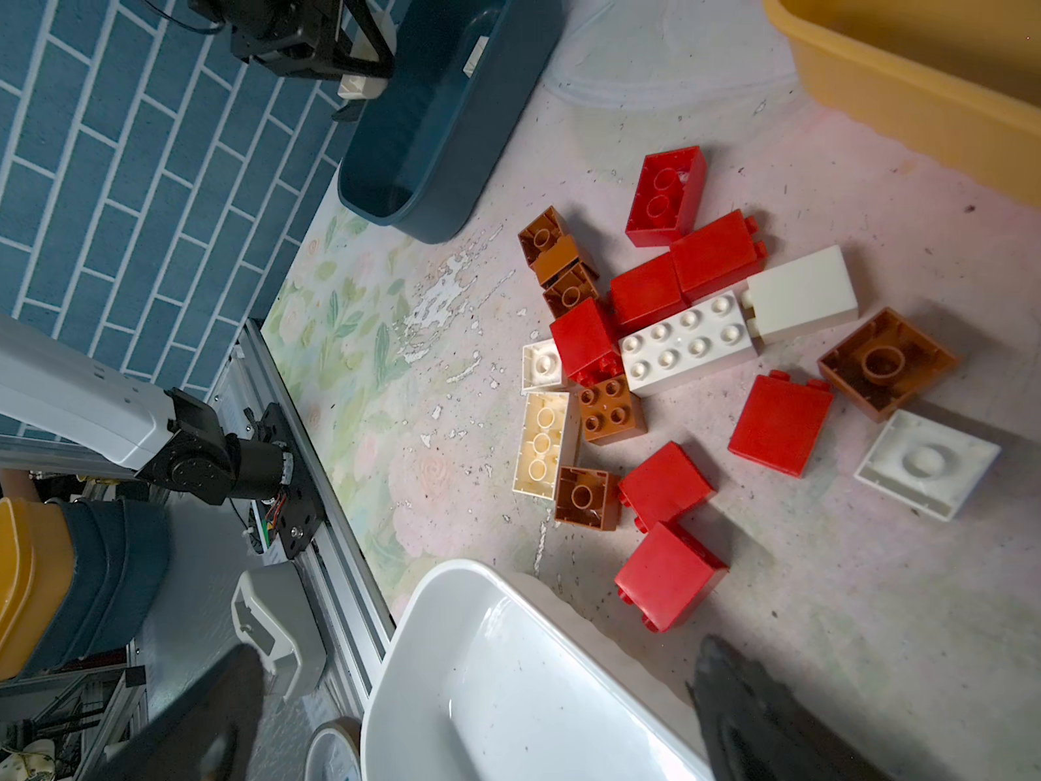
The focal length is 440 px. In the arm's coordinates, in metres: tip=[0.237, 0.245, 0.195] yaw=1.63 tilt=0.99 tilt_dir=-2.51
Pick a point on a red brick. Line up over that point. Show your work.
Red brick: at (778, 423)
Going straight down, the gripper lands at: (675, 608)
Error right in the image ≈ 0.054 m
Error up in the image ≈ 0.078 m
Image right, in the arm's axes = (cos(yaw), sin(yaw)) = (cos(1.63), sin(1.63)) = (-0.059, 0.998)
Image up, in the arm's axes = (-sin(yaw), cos(yaw)) = (-0.998, -0.059)
Move = error right · image right + error up · image up = 0.054 · (-0.059, 0.998) + 0.078 · (-0.998, -0.059) = (-0.081, 0.049) m
Target = tip + move = (0.237, 0.245) + (-0.081, 0.049) = (0.156, 0.294) m
Length of the move = √((-0.081)² + 0.049²) = 0.095 m
Lined up already (within 0.02 m)? 0.095 ≥ 0.02, so no
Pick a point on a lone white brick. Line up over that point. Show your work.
Lone white brick: at (925, 462)
Going straight down, the gripper lands at: (675, 608)
Error right in the image ≈ 0.099 m
Error up in the image ≈ 0.056 m
Image right, in the arm's axes = (cos(yaw), sin(yaw)) = (cos(1.63), sin(1.63)) = (-0.059, 0.998)
Image up, in the arm's axes = (-sin(yaw), cos(yaw)) = (-0.998, -0.059)
Move = error right · image right + error up · image up = 0.099 · (-0.059, 0.998) + 0.056 · (-0.998, -0.059) = (-0.062, 0.095) m
Target = tip + move = (0.237, 0.245) + (-0.062, 0.095) = (0.175, 0.340) m
Length of the move = √((-0.062)² + 0.095²) = 0.113 m
Lined up already (within 0.02 m)? 0.113 ≥ 0.02, so no
